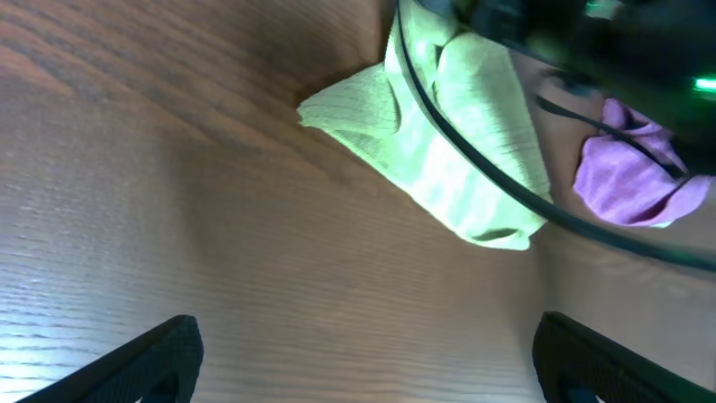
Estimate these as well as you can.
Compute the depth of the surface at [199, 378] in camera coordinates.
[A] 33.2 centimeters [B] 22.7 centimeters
[B] 22.7 centimeters

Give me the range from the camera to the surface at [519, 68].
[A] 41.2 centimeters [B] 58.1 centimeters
[A] 41.2 centimeters

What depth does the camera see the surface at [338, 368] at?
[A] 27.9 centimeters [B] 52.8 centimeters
[A] 27.9 centimeters

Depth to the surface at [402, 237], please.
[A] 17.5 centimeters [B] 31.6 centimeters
[B] 31.6 centimeters

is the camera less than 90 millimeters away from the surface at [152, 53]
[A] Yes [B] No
[B] No

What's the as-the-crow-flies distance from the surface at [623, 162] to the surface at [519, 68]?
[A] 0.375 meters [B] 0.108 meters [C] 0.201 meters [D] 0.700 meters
[C] 0.201 meters

